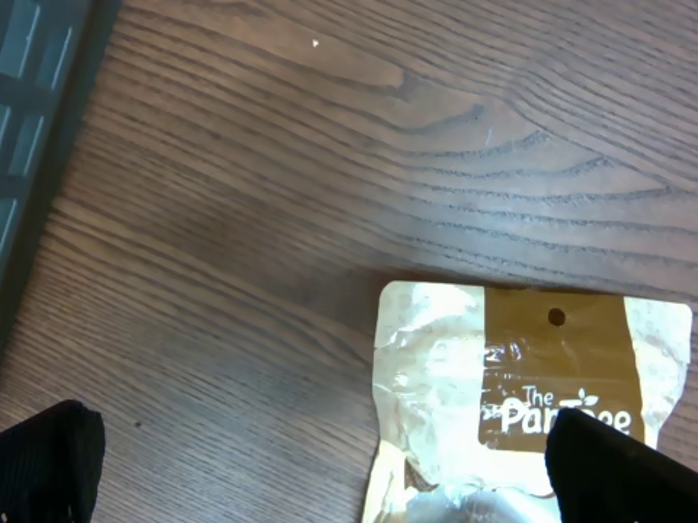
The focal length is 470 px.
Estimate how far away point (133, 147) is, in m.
0.235
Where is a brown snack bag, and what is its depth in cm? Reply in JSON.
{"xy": [496, 356], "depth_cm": 19.0}
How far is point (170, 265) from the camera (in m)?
0.241
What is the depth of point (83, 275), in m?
0.245
